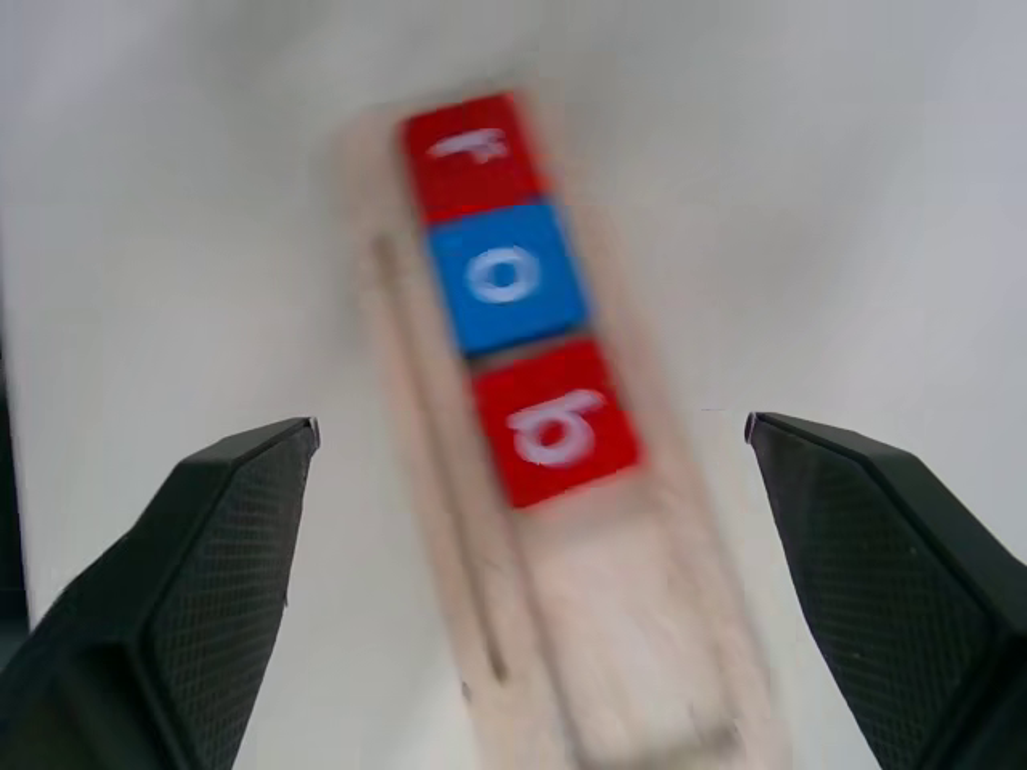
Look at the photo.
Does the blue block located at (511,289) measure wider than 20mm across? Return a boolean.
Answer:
True
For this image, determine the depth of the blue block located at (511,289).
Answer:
Around 5.9in.
